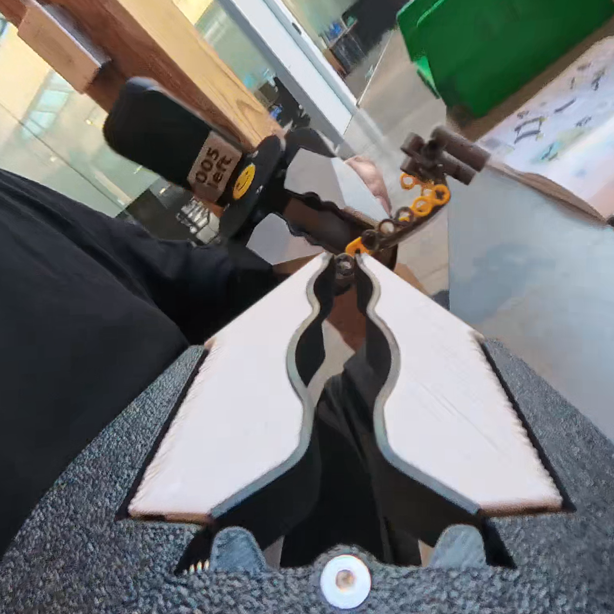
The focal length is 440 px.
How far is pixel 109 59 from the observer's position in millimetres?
777

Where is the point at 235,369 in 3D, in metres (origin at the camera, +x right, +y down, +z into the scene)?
(-0.014, 0.013, 0.091)

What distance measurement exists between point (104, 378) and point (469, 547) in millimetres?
282

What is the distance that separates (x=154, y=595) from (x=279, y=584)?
0.01m

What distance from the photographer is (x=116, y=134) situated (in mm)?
250

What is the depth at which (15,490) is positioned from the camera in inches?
9.01

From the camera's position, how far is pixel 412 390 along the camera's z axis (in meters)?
0.08

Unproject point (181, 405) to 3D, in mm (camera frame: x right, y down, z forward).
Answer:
(-23, 18, 84)

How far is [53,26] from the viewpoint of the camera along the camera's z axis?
0.71 meters

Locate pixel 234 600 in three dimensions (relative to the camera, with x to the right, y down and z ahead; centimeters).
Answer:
(-0.8, 3.4, 5.1)

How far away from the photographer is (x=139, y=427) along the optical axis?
0.08m

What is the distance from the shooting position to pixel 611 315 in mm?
165

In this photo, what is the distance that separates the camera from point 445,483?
0.07m

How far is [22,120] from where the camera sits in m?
3.46
